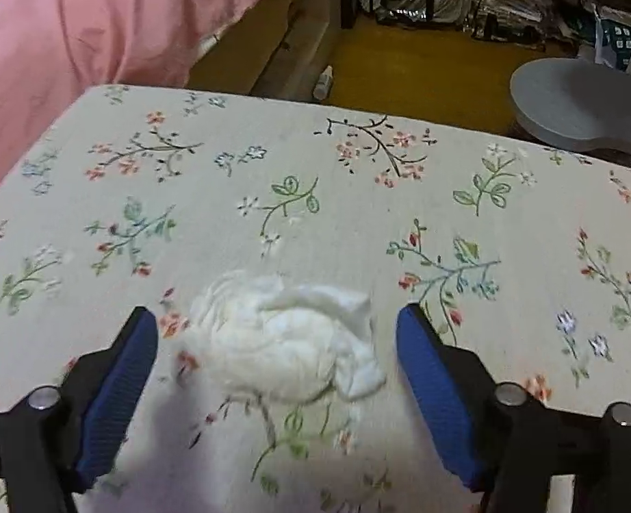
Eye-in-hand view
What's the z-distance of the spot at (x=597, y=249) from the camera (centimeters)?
Its depth is about 15.8 cm.
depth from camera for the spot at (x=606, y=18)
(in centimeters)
It's 84.4 cm away.
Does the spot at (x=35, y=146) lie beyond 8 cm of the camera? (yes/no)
Yes
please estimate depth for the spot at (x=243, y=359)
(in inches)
That's 5.5 in.
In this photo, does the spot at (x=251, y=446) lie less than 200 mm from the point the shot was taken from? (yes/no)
Yes
